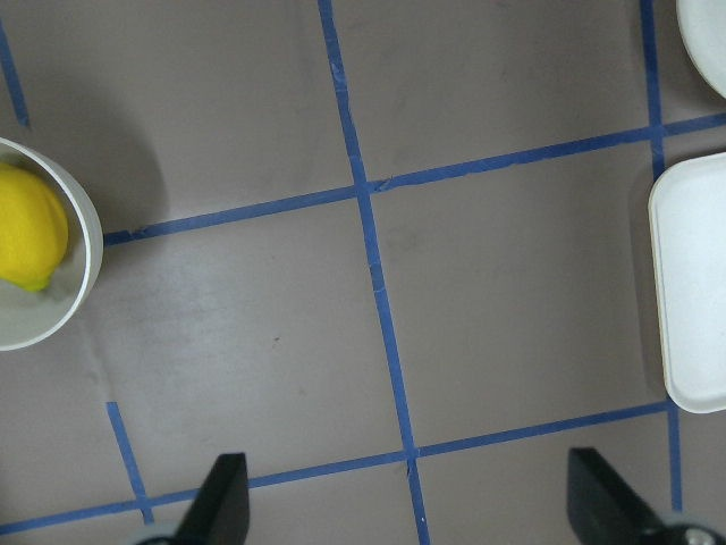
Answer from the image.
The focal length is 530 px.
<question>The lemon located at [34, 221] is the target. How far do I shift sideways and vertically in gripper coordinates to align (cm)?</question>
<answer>The gripper should go 24.5 cm left and 7.0 cm up.</answer>
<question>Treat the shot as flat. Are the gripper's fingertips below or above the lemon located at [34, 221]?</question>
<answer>The gripper's fingertips appear below the lemon located at [34, 221] in the shot.</answer>
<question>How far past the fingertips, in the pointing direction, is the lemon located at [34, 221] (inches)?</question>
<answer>Looks like 8.6 in.</answer>
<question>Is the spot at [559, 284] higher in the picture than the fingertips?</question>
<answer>Yes.</answer>
